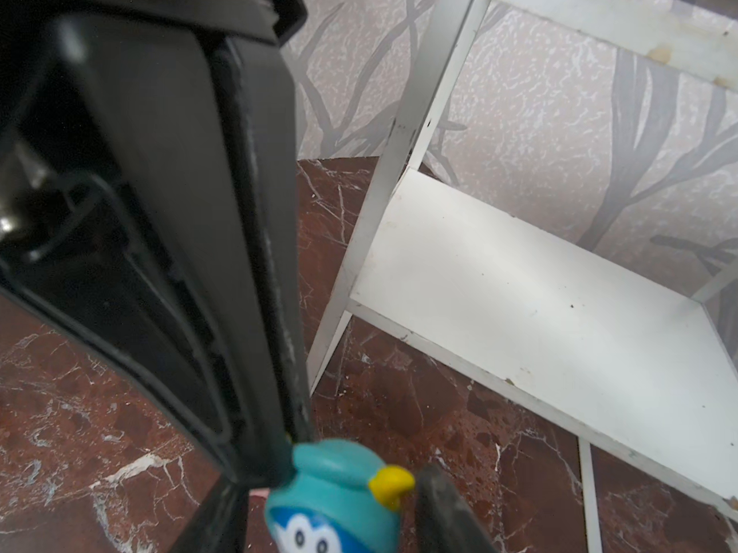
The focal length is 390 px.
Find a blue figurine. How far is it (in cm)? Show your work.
Location: (331, 515)
Opposite edges: (265, 507), (398, 537)
Span in the image = √((398 - 265)² + (537 - 507)²) = 136 px
Physical span ≈ 2.7 cm
Distance = focal length · physical span / span in the image = 390 · 2.7 / 136 = 7.7 cm
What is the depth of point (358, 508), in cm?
7.3
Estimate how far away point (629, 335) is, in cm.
29.4
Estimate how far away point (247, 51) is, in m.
0.071
